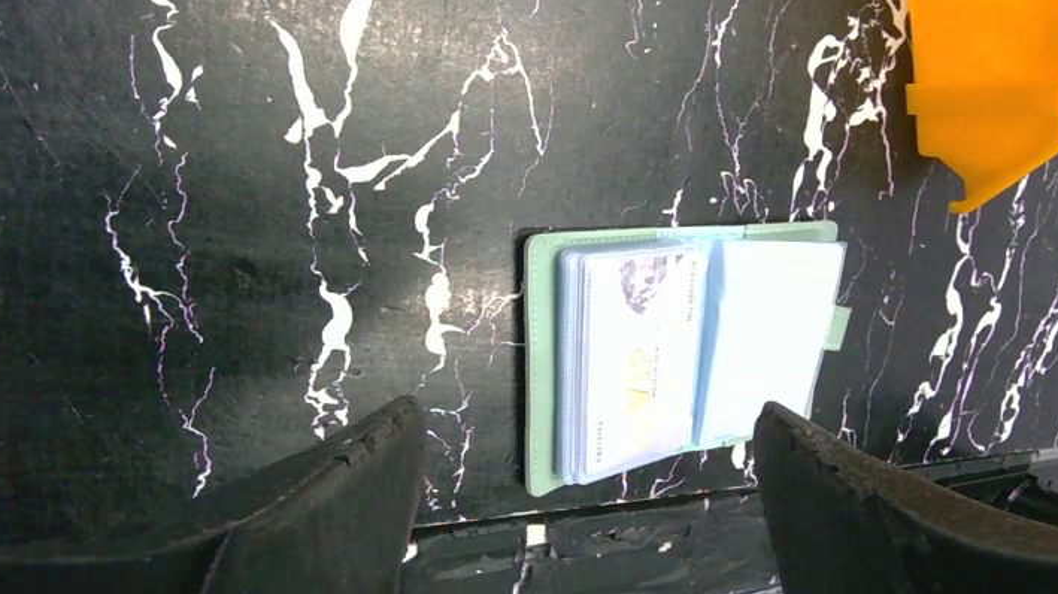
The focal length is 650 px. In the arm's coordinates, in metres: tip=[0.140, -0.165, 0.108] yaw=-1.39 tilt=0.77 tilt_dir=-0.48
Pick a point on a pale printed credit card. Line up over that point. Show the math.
Pale printed credit card: at (646, 285)
Spot straight below the gripper: (452, 319)
Offset right in the picture: about 0.071 m
Offset up in the picture: about 0.007 m
Picture right, in the arm's axes = (cos(yaw), sin(yaw)) = (cos(-1.39), sin(-1.39)) = (0.180, -0.984)
Picture up, in the arm's axes = (-sin(yaw), cos(yaw)) = (0.984, 0.180)
Move = offset right * picture right + offset up * picture up = 0.071 * (0.180, -0.984) + 0.007 * (0.984, 0.180) = (0.020, -0.069) m
Target = tip + move = (0.140, -0.165) + (0.020, -0.069) = (0.160, -0.234) m
Length of the move = sqrt(0.020^2 + (-0.069)^2) = 0.072 m
Lined up to begin with (within 0.02 m)? 0.072 >= 0.02, so no
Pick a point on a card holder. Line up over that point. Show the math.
Card holder: at (751, 294)
Spot straight below the gripper: (452, 319)
Offset right in the picture: about 0.127 m
Offset up in the picture: about -0.003 m
Picture right, in the arm's axes = (cos(yaw), sin(yaw)) = (cos(-1.39), sin(-1.39)) = (0.180, -0.984)
Picture up, in the arm's axes = (-sin(yaw), cos(yaw)) = (0.984, 0.180)
Move = offset right * picture right + offset up * picture up = 0.127 * (0.180, -0.984) + (-0.003) * (0.984, 0.180) = (0.020, -0.126) m
Target = tip + move = (0.140, -0.165) + (0.020, -0.126) = (0.160, -0.291) m
Length of the move = sqrt(0.020^2 + (-0.126)^2) = 0.128 m
Lined up to begin with (within 0.02 m)? 0.128 >= 0.02, so no
